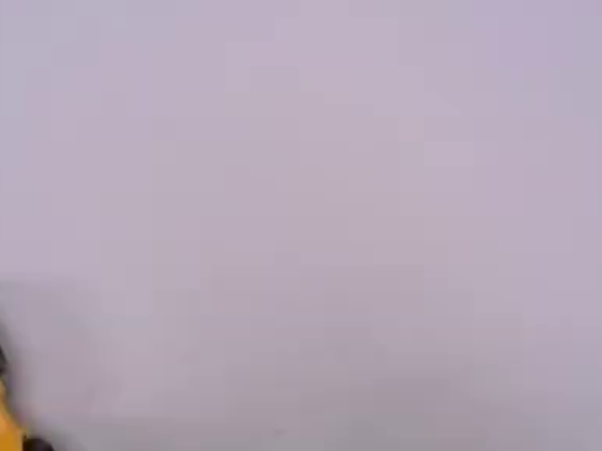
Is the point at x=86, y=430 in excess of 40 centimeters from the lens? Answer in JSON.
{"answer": false}
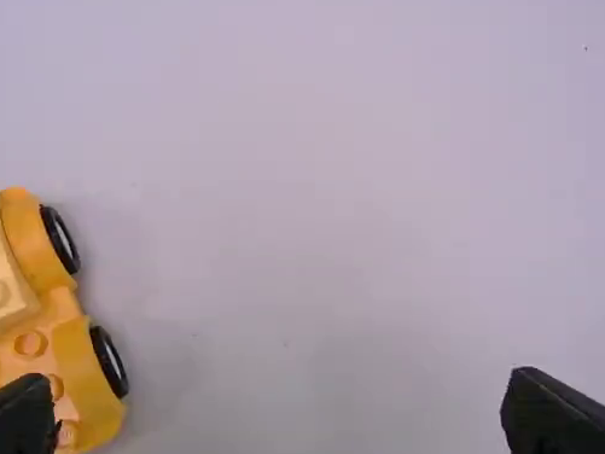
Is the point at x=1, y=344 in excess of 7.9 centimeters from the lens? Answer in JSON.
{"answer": true}
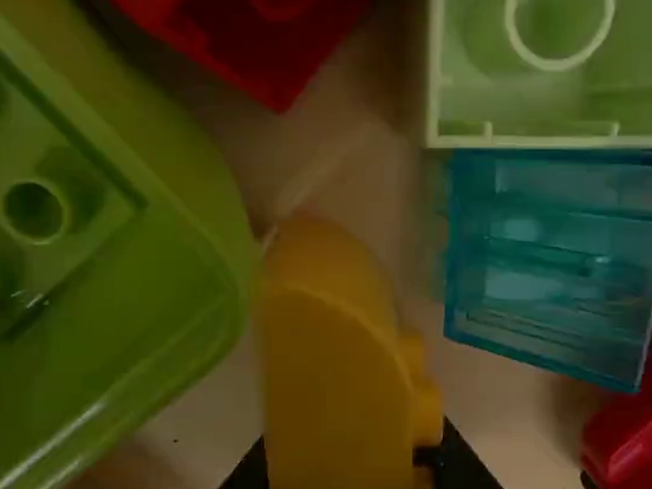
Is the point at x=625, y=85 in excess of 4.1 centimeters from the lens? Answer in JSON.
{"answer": true}
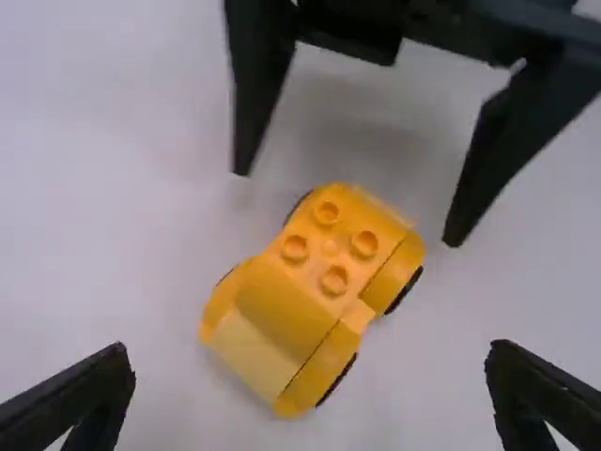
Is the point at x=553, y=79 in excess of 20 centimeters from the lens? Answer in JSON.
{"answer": false}
